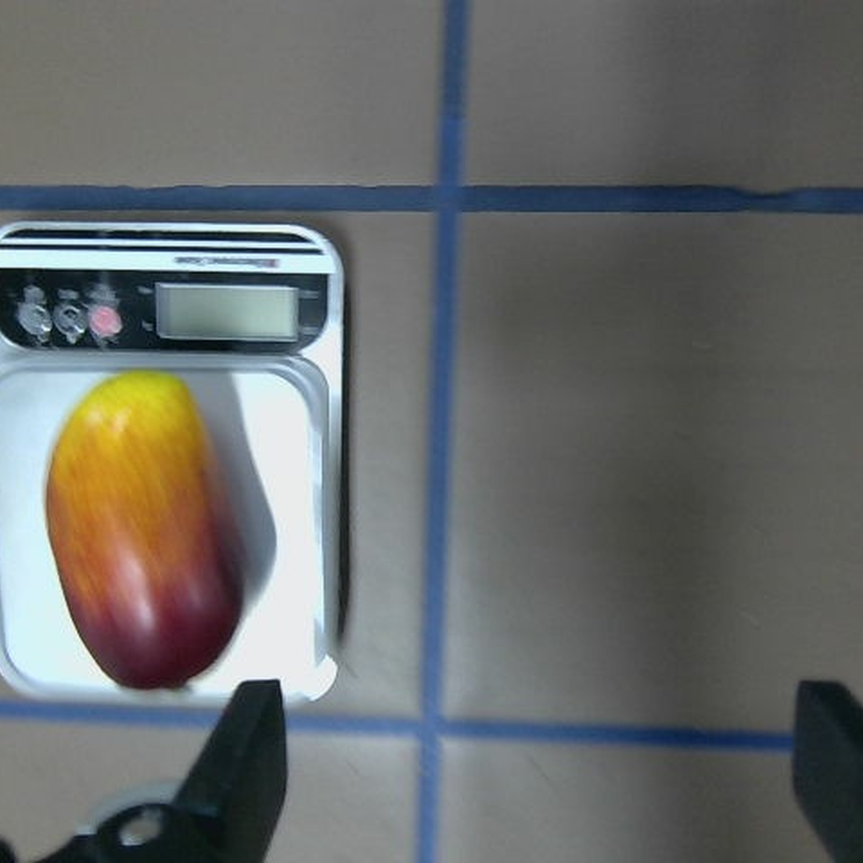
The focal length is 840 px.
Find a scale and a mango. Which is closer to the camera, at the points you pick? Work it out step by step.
Scale: at (225, 306), depth: about 35.0 cm
Mango: at (142, 525), depth: about 31.1 cm
Comparison: 31.1 < 35.0
Closer: mango
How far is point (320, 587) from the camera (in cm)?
36.4
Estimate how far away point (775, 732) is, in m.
0.394
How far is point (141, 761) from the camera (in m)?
0.414
